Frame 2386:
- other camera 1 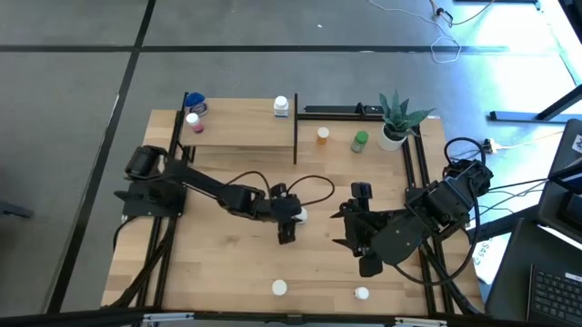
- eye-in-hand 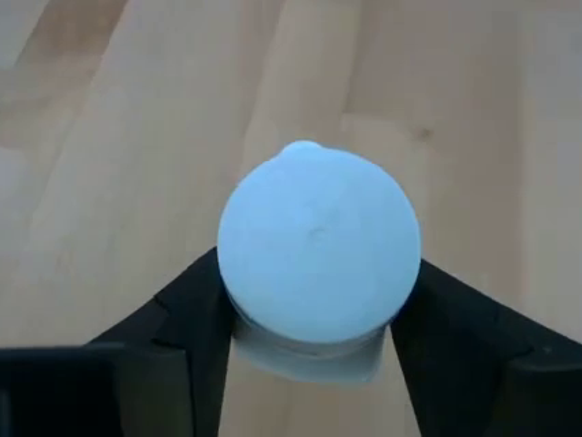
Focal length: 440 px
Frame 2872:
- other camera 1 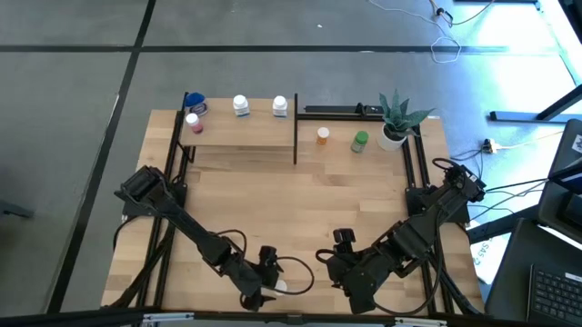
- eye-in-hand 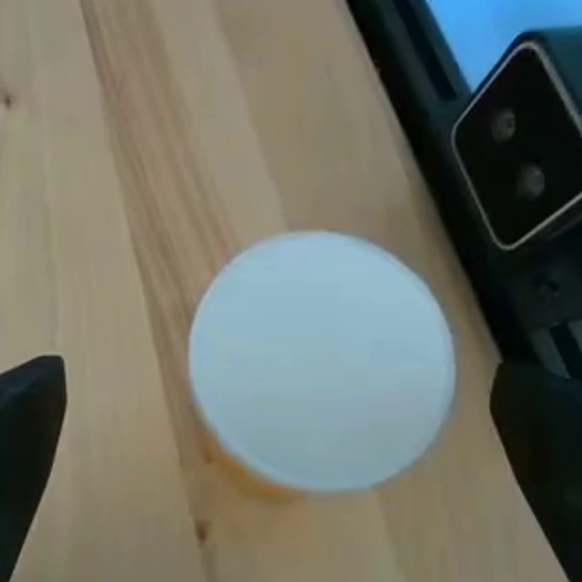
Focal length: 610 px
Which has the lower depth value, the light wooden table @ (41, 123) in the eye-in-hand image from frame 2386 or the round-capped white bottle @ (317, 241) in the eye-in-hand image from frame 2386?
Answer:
The round-capped white bottle
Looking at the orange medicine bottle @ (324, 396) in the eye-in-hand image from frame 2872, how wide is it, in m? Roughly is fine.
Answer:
About 0.05 metres
